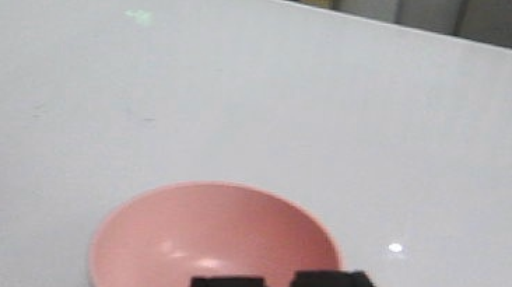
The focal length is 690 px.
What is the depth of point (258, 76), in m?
0.708
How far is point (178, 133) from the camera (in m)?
0.588
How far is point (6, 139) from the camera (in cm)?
54.3
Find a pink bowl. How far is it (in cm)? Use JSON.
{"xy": [178, 233], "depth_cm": 41.3}
